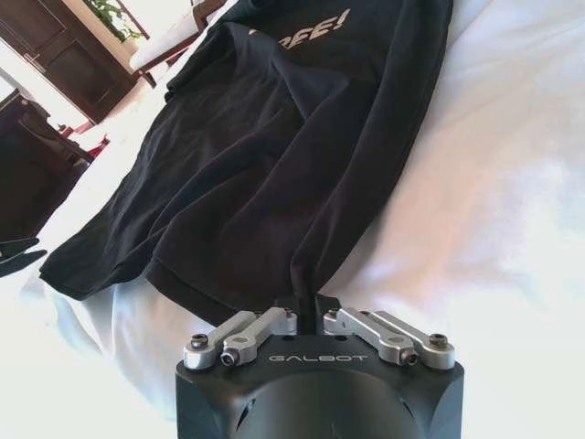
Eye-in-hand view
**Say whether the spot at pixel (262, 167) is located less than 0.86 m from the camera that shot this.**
yes

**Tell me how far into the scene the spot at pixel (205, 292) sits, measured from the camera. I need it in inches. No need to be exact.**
11 in

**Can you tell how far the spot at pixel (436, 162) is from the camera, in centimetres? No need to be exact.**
24 cm

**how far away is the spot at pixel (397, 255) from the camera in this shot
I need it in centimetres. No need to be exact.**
22 cm

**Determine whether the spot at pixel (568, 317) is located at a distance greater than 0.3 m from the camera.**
no

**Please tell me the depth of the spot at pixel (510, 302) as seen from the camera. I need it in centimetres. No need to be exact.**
17 cm

